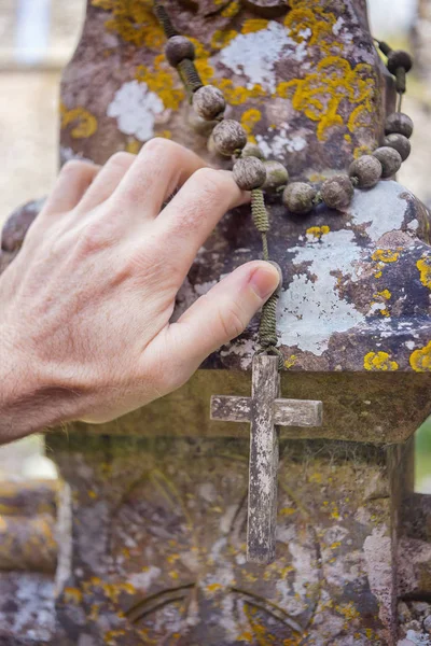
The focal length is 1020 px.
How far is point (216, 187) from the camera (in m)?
0.584
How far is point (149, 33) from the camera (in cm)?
66.8
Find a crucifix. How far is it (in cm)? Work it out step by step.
Position in the image: (265, 447)
Edges: (261, 561), (267, 356)
Apparent size = sqrt((267 - 261)**2 + (561 - 356)**2) = 205 px
Real size ~ 11.3 cm
Depth = focal length * real size / apparent size = 1020 * 11.3 / 205 = 56.2 cm
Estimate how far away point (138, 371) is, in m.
0.556
